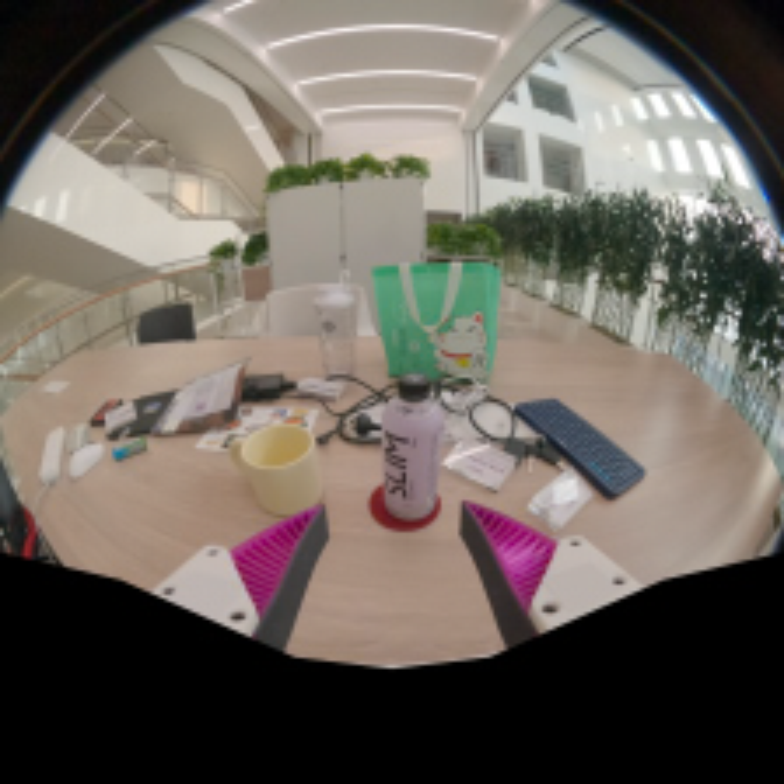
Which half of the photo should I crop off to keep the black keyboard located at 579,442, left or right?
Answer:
left
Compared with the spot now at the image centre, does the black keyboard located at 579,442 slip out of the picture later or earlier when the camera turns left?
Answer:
earlier
